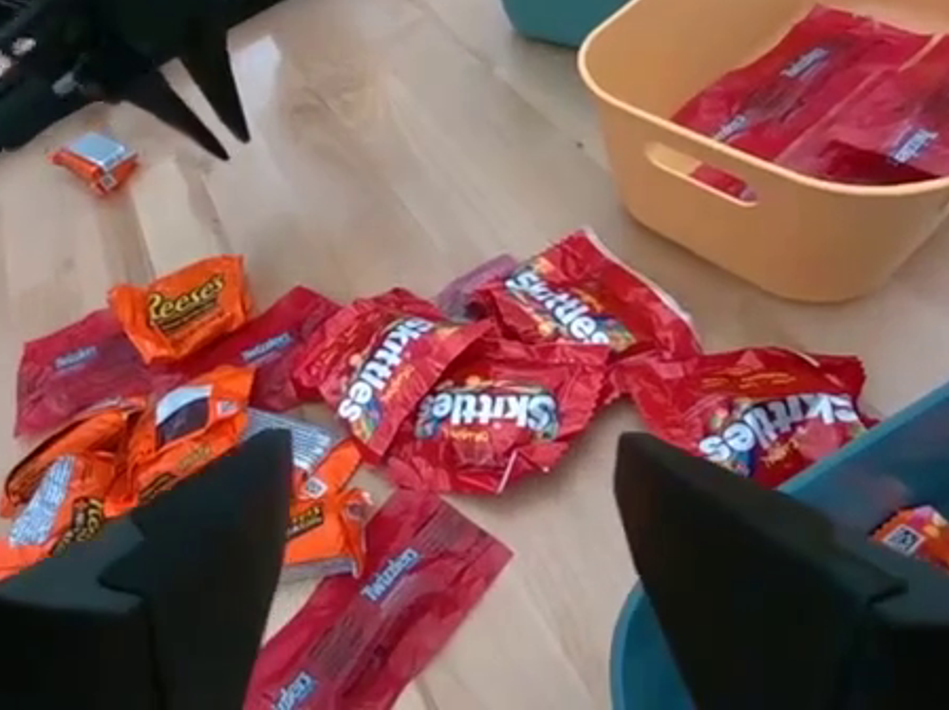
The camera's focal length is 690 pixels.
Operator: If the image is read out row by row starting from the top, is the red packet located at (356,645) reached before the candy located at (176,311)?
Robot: no
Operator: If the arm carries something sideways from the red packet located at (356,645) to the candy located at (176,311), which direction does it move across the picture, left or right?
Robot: left
